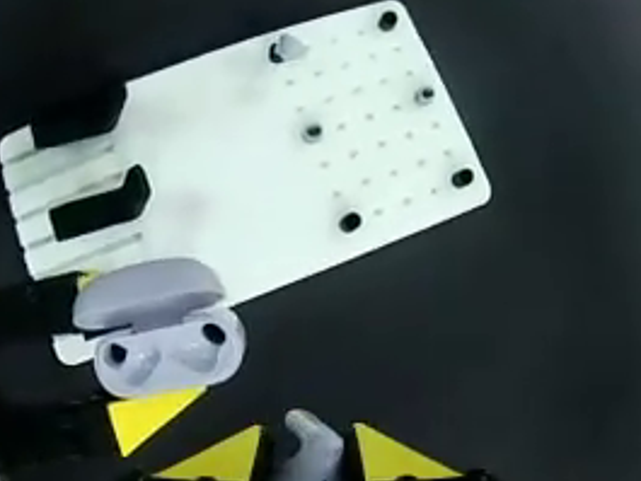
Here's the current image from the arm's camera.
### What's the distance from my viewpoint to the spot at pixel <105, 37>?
about 31.5 cm

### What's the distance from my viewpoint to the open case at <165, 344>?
about 15.2 cm

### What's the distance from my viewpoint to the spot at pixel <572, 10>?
about 36.1 cm

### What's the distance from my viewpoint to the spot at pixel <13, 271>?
about 28.9 cm

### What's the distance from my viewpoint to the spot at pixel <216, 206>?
about 30.3 cm

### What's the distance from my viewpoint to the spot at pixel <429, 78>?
about 33.0 cm

